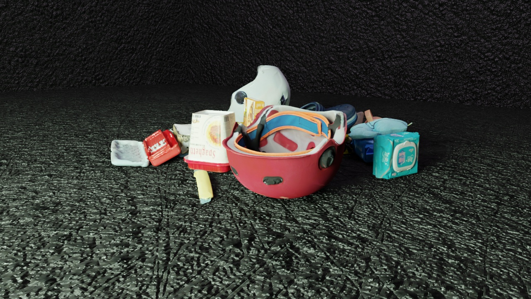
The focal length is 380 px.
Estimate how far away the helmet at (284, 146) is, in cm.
68.8
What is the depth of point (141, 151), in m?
0.89
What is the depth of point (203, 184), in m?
0.71
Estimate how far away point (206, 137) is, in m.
0.80
